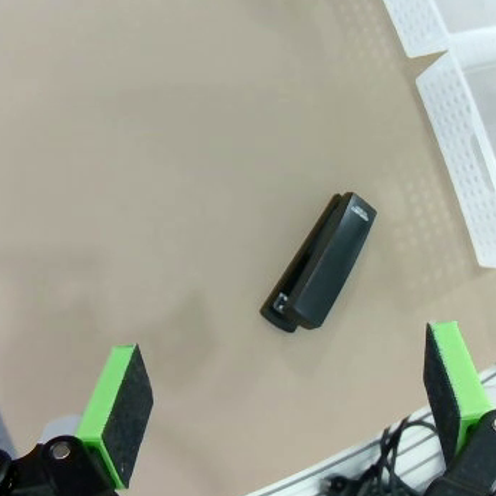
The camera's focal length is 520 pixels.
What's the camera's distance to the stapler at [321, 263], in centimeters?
37.7 cm

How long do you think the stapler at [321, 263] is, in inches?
4.8 in

